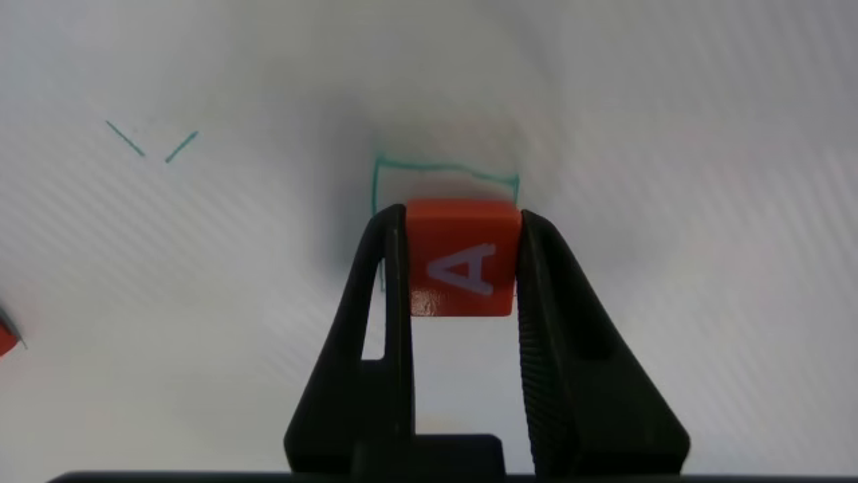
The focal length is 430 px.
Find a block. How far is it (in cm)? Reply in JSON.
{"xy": [461, 262], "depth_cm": 11.4}
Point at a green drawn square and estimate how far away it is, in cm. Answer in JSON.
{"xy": [449, 167], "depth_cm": 12.0}
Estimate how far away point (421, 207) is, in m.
0.115
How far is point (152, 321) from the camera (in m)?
0.139
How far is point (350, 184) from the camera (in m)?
0.122
